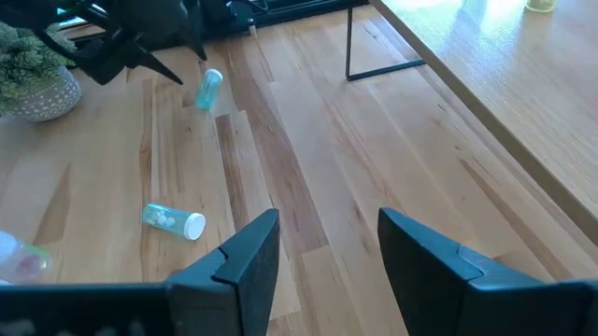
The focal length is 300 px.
Relative move from jaws to the cap at 196,219?
A) right 121 millimeters, then up 100 millimeters, then forward 171 millimeters
B) right 121 millimeters, then down 100 millimeters, then forward 171 millimeters
C) left 121 millimeters, then up 100 millimeters, then forward 171 millimeters
D) left 121 millimeters, then down 100 millimeters, then forward 171 millimeters
=> D) left 121 millimeters, then down 100 millimeters, then forward 171 millimeters
